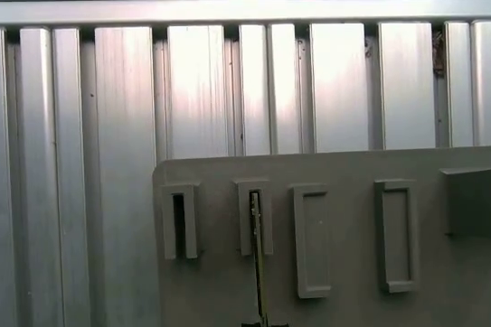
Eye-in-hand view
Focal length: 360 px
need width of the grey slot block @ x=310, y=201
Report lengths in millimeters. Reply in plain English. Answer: Measured across, the grey slot block @ x=310, y=201 comes to 18 millimetres.
